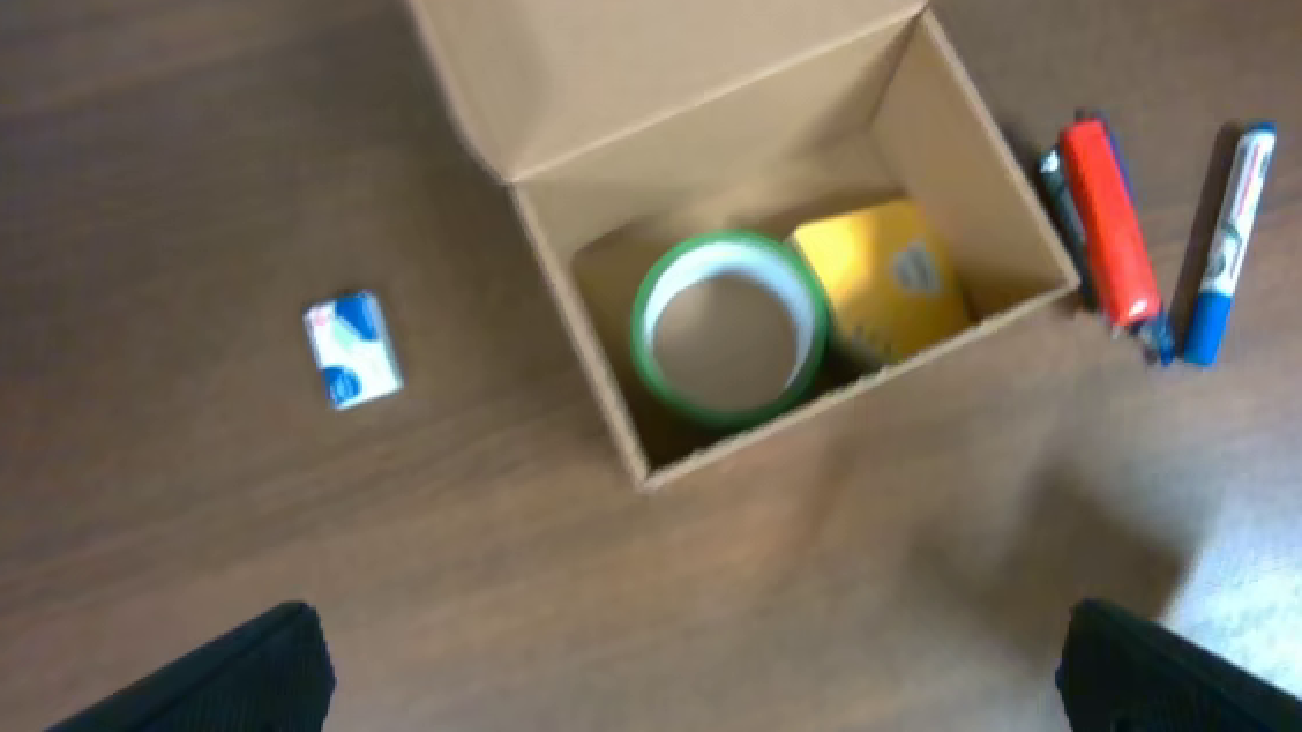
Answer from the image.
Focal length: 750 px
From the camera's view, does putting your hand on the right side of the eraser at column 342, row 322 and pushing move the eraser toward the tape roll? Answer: no
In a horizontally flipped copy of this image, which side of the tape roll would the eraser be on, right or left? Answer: right
